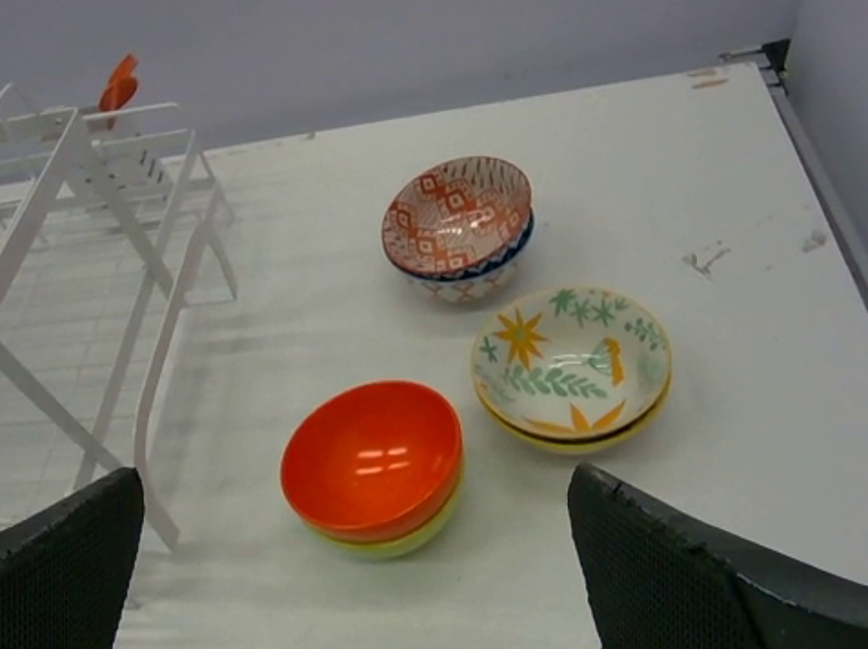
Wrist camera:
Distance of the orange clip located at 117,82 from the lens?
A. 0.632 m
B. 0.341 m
A

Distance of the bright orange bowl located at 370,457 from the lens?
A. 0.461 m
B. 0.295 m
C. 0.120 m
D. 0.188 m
A

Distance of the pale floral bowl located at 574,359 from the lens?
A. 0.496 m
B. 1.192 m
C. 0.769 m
A

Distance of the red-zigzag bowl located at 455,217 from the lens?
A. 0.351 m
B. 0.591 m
B

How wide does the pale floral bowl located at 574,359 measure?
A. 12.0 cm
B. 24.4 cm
A

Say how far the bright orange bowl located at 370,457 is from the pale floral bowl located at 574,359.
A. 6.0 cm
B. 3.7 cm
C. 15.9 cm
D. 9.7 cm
C

